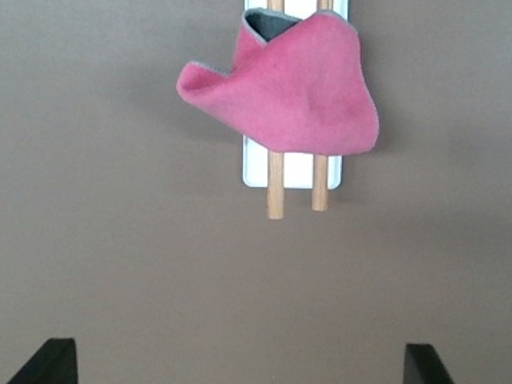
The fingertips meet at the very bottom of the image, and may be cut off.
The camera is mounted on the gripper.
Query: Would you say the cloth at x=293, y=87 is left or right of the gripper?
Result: Right.
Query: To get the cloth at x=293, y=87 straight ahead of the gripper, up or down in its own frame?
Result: Up.
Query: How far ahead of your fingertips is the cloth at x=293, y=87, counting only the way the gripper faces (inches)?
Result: About 11.8 in.
